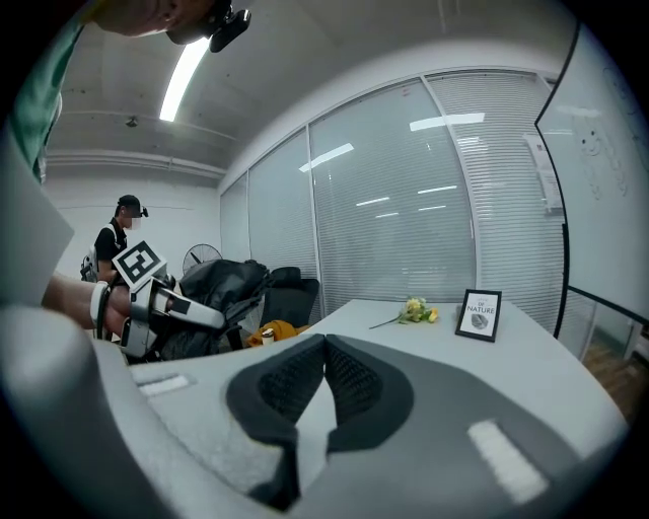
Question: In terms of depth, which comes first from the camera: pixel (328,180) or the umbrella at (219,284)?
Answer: The umbrella at (219,284) is closer.

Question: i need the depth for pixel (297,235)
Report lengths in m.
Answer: Its depth is about 1.391 meters.

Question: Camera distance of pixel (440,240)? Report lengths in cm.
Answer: Depth: 77.5 centimeters.

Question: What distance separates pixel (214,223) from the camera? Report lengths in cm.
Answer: The depth is 242.7 centimeters.

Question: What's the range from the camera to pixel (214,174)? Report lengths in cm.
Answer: 222.8 centimeters from the camera.

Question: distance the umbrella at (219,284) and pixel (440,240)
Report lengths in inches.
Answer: Close to 40.4 inches.

